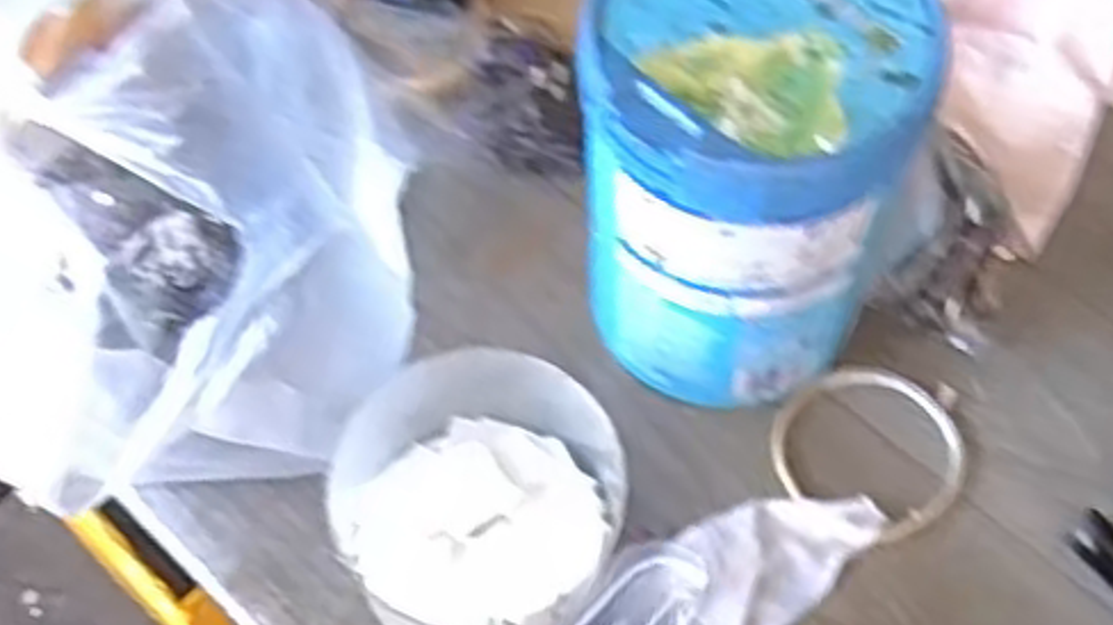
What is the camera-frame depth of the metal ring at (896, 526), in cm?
57.4
